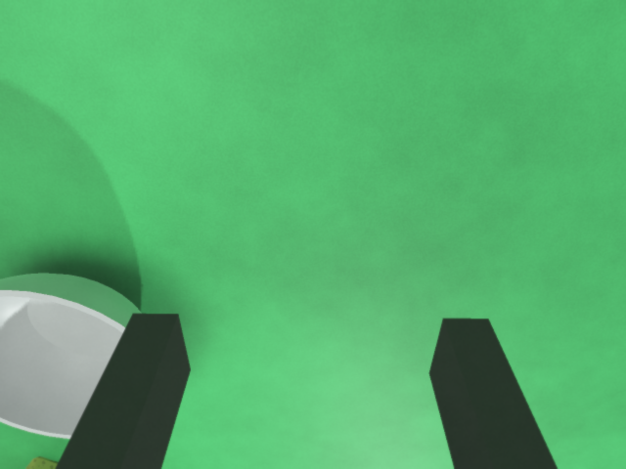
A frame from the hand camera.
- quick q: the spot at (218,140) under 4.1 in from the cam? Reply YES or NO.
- NO
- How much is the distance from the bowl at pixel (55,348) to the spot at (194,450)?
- Straight line: 4.5 in.
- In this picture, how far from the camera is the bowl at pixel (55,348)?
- Roughly 8.2 in from the viewpoint.
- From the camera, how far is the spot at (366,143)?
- Around 6.1 in.
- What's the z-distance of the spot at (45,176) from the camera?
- Somewhere near 6.4 in.
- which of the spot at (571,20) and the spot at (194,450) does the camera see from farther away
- It would be the spot at (194,450).
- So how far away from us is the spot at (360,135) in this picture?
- Roughly 6.0 in from the viewpoint.
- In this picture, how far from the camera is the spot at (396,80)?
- Somewhere near 5.6 in.
